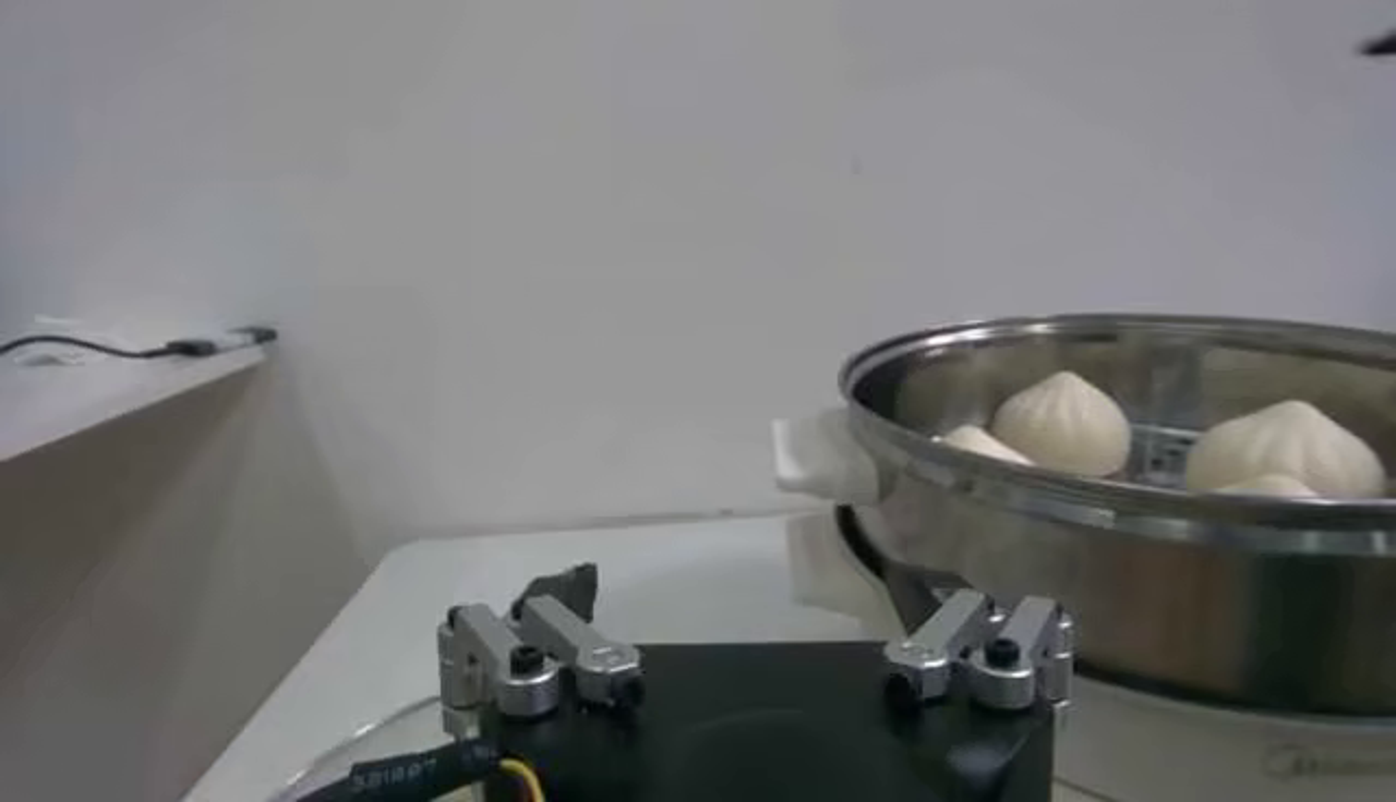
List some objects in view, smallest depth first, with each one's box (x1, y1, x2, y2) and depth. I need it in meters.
stainless steel steamer pot: [777, 314, 1396, 717]; 0.216 m
white steamed bun: [1217, 473, 1317, 497]; 0.322 m
white steamed bun: [1184, 401, 1385, 499]; 0.332 m
white steamed bun: [940, 425, 1032, 464]; 0.365 m
white steamed bun: [990, 373, 1130, 477]; 0.397 m

